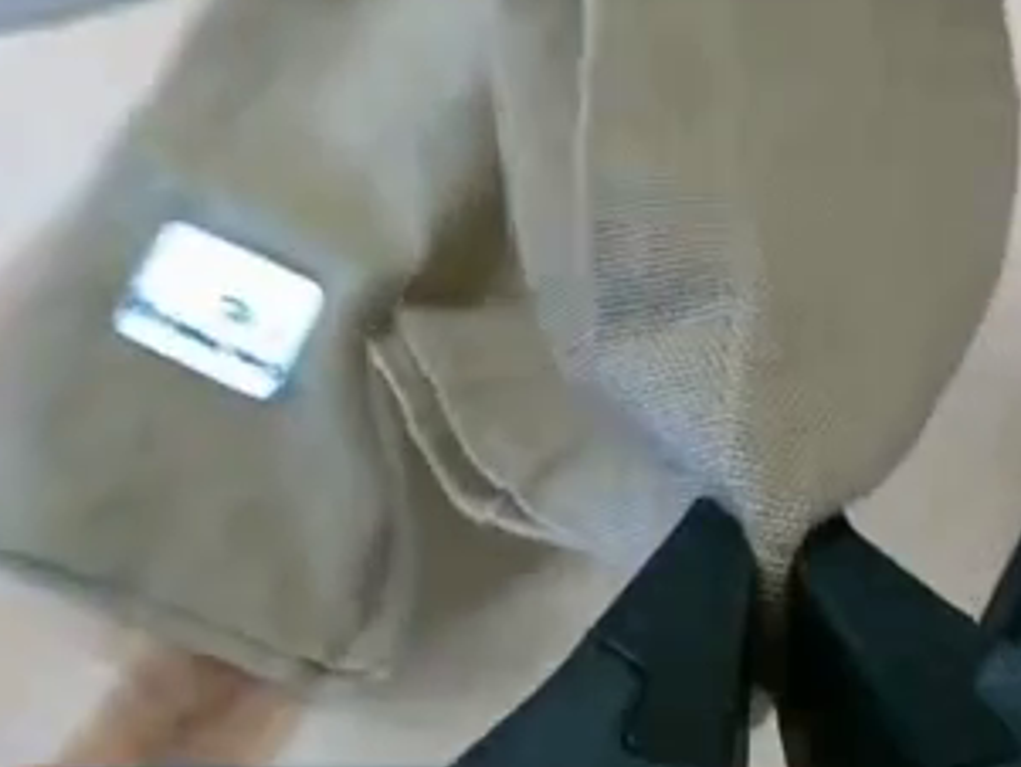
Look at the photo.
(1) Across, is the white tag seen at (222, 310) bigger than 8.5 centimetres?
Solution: nope
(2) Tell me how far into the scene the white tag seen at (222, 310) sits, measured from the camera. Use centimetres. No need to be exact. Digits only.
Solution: 31
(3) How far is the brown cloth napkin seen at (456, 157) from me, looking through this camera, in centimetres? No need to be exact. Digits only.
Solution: 33
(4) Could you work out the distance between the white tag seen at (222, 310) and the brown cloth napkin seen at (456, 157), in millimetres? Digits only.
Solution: 81
